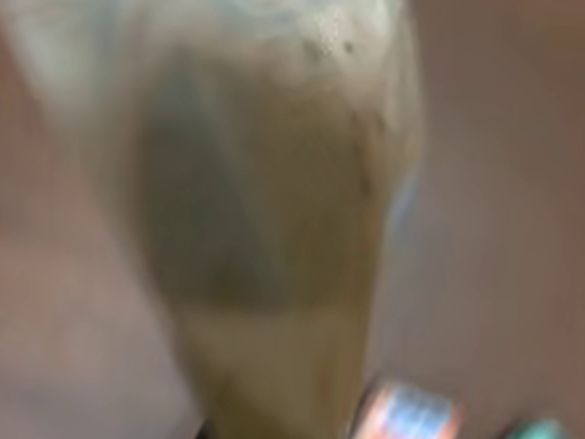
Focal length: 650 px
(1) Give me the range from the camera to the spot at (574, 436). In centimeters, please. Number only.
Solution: 39.1
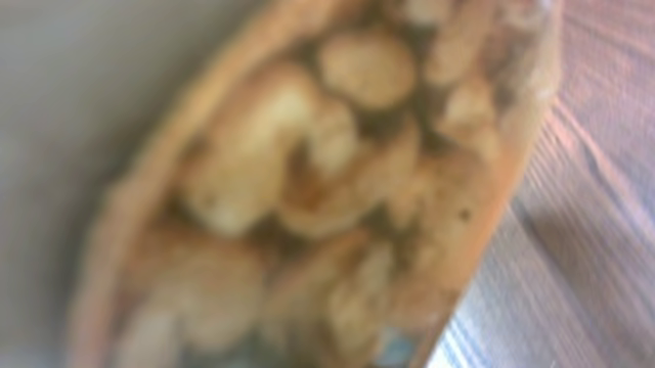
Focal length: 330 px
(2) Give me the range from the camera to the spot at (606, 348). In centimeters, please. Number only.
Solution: 24.0
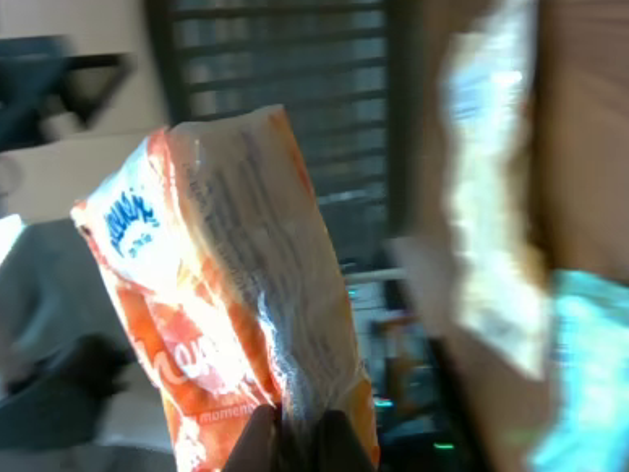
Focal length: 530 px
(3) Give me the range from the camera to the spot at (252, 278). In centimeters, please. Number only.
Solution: 8.2
